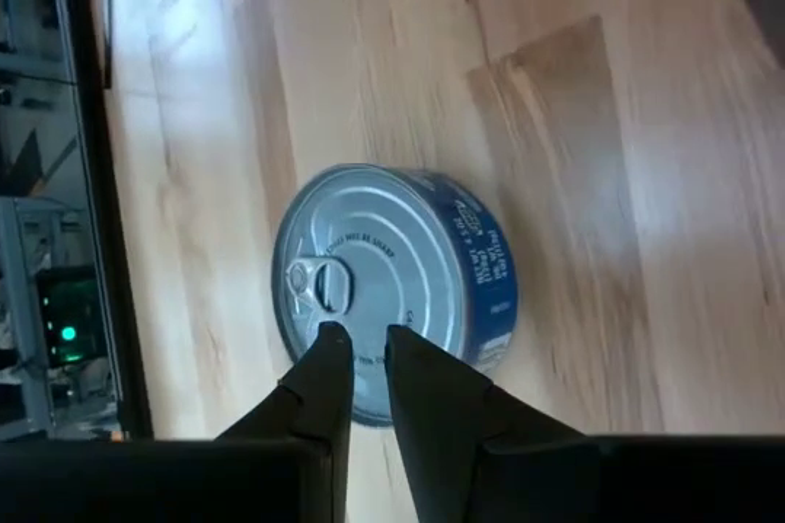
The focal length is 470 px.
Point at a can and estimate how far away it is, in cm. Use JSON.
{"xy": [392, 249], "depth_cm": 13.5}
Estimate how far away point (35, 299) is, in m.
2.308
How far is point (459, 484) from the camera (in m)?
0.063
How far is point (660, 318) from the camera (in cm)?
11.7
